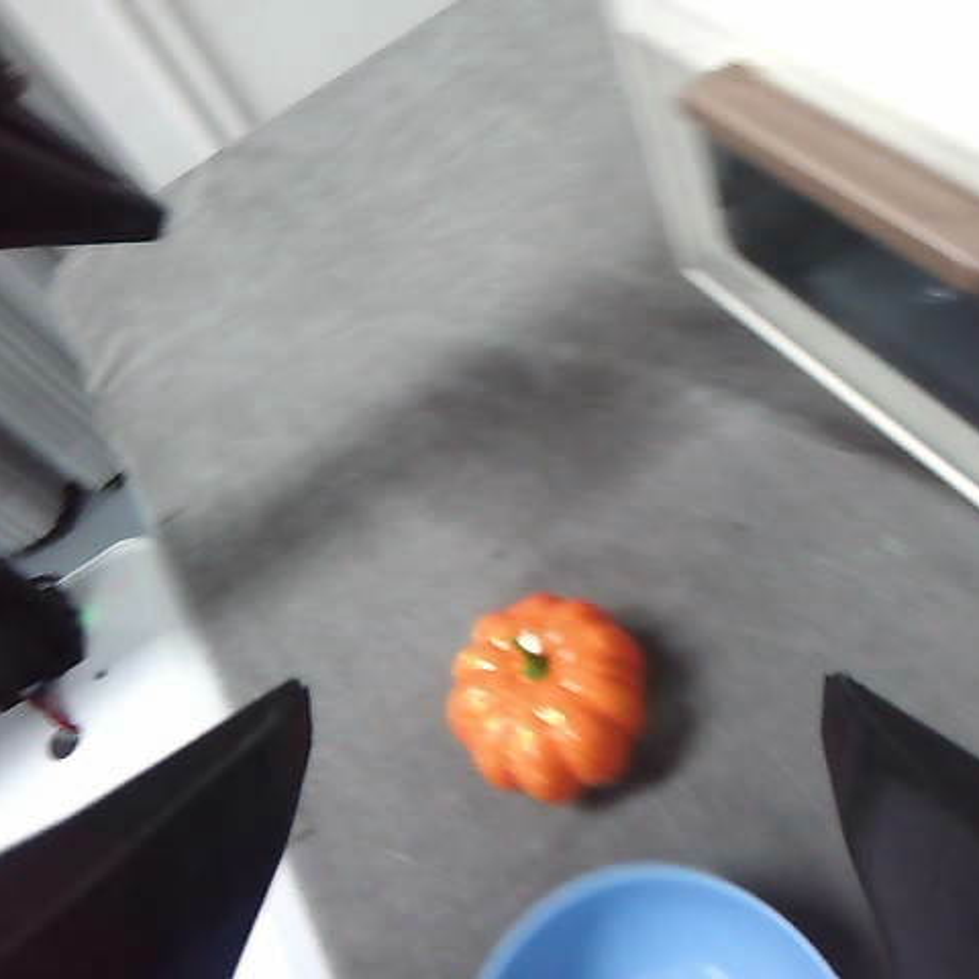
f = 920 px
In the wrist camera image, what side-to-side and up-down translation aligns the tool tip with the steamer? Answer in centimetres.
right by 9.7 and up by 4.7

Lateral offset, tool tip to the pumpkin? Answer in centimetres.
left by 0.8

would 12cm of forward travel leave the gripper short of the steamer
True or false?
true

